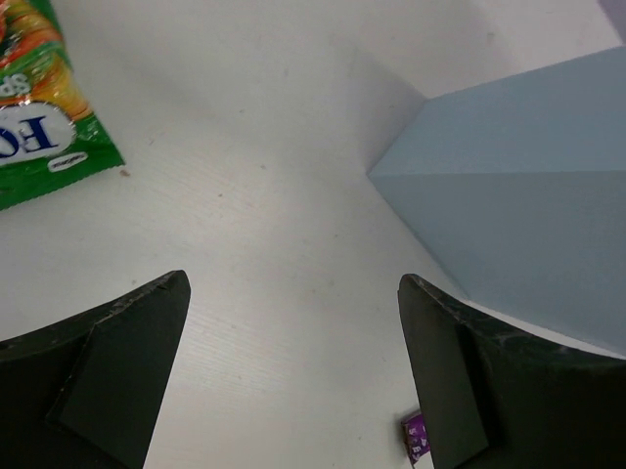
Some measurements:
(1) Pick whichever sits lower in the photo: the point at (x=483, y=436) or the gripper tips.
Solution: In the photo, the point at (x=483, y=436) appears lower than the gripper tips.
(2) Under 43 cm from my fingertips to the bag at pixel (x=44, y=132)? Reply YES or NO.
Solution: YES
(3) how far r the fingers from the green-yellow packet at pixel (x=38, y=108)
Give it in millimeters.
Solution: The green-yellow packet at pixel (x=38, y=108) is 196 mm away.
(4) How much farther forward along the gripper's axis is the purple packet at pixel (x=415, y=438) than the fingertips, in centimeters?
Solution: Around 1.4 cm to go.
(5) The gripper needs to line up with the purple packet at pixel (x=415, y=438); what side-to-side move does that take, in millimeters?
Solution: Roughly 125 mm to the right.
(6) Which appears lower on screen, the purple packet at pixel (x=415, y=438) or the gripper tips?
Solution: In the frame, the purple packet at pixel (x=415, y=438) appears lower than the gripper tips.
